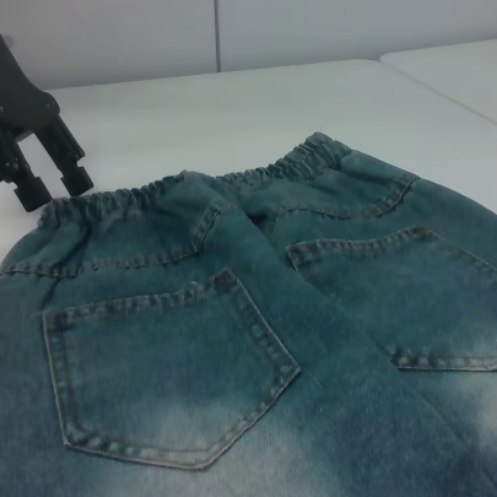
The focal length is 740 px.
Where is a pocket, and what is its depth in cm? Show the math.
Pixel: (162, 377)
Edges: (57, 405), (287, 352)
Size in pixels = sqrt((287 - 57)**2 + (405 - 352)**2) = 236 px
Actual size ~ 11.6 cm
Distance = focal length * actual size / size in pixels = 740 * 11.6 / 236 = 36.4 cm
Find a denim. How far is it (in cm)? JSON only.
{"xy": [314, 324], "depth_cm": 39.4}
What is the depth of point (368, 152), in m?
0.636
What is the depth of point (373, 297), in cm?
43.6
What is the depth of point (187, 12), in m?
0.796
